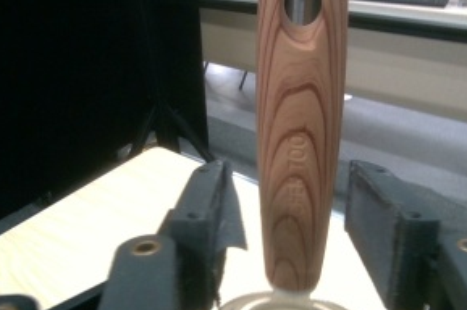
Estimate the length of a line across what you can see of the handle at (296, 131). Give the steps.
Real size ≈ 2.1 cm
Opposite edges: (257, 131), (338, 131)
Size in the image = 338 - 257 = 81 px
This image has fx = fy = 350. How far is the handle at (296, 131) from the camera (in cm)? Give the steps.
Depth = focal length × real size / size in the image = 350 × 2.1 / 81 = 9.1 cm
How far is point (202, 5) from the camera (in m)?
1.24
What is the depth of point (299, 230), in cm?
10.3
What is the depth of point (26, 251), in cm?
49.8
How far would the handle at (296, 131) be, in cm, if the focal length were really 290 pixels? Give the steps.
Depth = focal length × real size / size in the image = 290 × 2.1 / 81 = 7.5 cm
